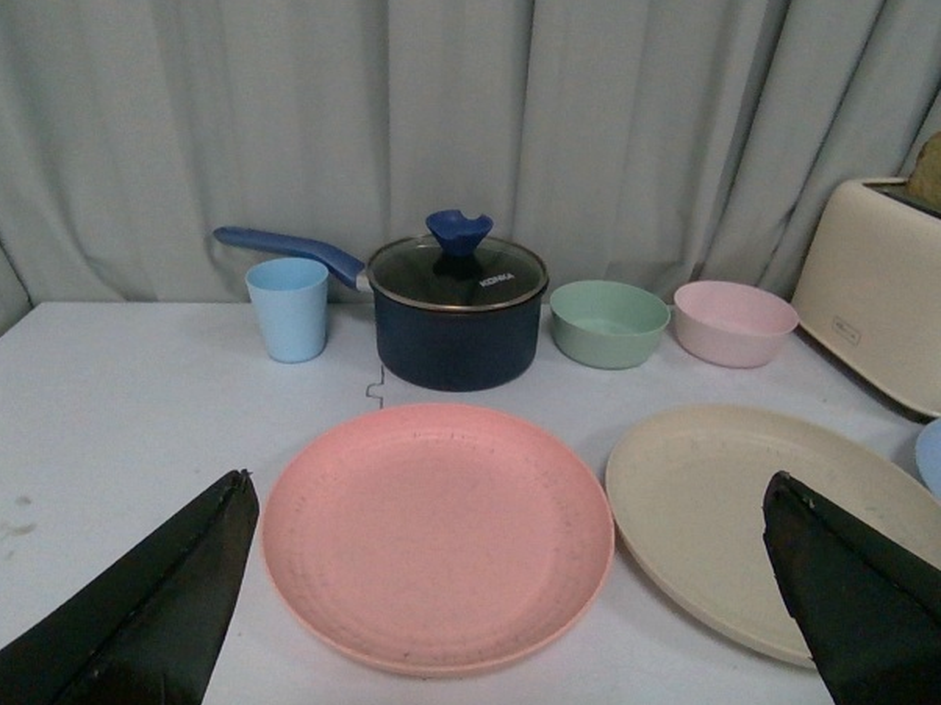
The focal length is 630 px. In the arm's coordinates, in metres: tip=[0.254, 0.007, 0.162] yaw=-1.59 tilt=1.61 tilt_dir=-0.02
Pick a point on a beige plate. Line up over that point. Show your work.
Beige plate: pixel (722, 501)
Going straight down, the gripper lands: below the image
Error right in the image ≈ 0.206 m
Error up in the image ≈ 0.267 m
Image right, in the arm's axes = (cos(yaw), sin(yaw)) = (cos(-1.59), sin(-1.59)) = (-0.019, -1.000)
Image up, in the arm's axes = (-sin(yaw), cos(yaw)) = (1.000, -0.019)
Move = error right × image right + error up × image up = 0.206 × (-0.019, -1.000) + 0.267 × (1.000, -0.019) = (0.263, -0.211) m
New position = tip + move = (0.254, 0.007) + (0.263, -0.211) = (0.517, -0.204) m
Length of the move = √(0.263² + (-0.211)²) = 0.337 m
Lined up before the move (within 0.02 m)? 0.337 ≥ 0.02, so no
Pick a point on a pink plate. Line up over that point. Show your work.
Pink plate: pixel (440, 530)
Going straight down, the gripper lands: below the image
Error right in the image ≈ 0.000 m
Error up in the image ≈ 0.243 m
Image right, in the arm's axes = (cos(yaw), sin(yaw)) = (cos(-1.59), sin(-1.59)) = (-0.019, -1.000)
Image up, in the arm's axes = (-sin(yaw), cos(yaw)) = (1.000, -0.019)
Move = error right × image right + error up × image up = 0.000 × (-0.019, -1.000) + 0.243 × (1.000, -0.019) = (0.243, -0.005) m
New position = tip + move = (0.254, 0.007) + (0.243, -0.005) = (0.497, 0.002) m
Length of the move = √(0.243² + (-0.005)²) = 0.243 m
Lined up before the move (within 0.02 m)? 0.243 ≥ 0.02, so no
